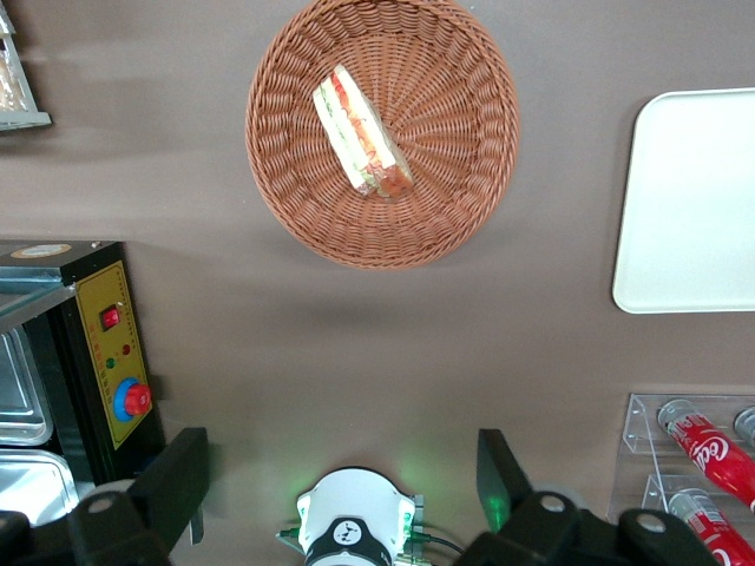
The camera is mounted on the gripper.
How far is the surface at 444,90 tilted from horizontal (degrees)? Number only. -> 4
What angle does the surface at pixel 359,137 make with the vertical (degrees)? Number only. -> 48
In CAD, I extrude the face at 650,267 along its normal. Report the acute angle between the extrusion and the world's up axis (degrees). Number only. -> 1
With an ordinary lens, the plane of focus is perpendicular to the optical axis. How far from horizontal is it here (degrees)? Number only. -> 20
